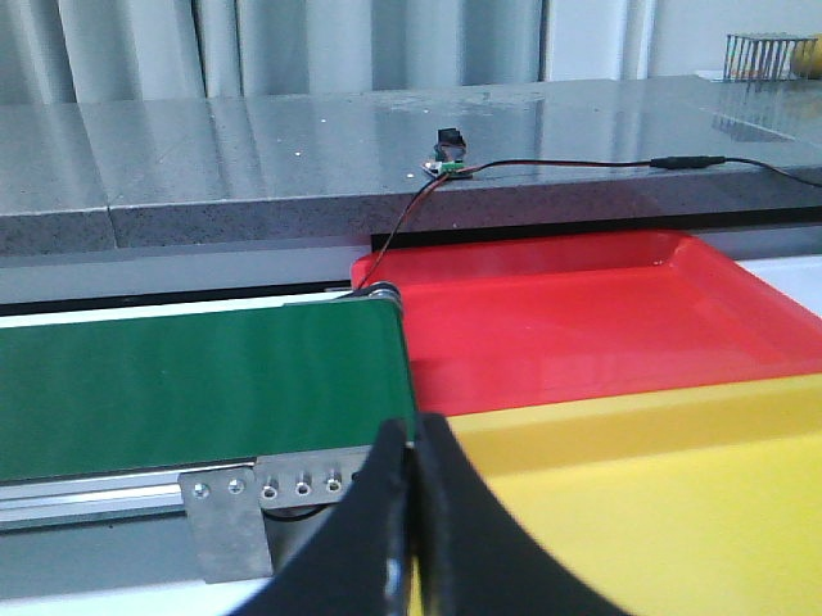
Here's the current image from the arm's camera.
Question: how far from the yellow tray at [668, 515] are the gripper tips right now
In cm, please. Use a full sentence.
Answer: Right now, the yellow tray at [668, 515] is 27.1 centimetres from the gripper tips.

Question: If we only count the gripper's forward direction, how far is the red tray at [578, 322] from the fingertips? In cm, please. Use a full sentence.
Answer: The forward offset of the red tray at [578, 322] from the gripper's fingertips along the gripper's pointing direction is 38.6 centimetres.

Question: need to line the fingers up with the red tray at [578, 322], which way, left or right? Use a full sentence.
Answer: Aligning the TCP with the red tray at [578, 322] requires a shift to the right.

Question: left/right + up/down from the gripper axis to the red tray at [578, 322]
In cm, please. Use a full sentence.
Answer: To center the red tray at [578, 322] on the tool axis, the gripper moves 13.6 centimetres to the right and 13.6 centimetres down.

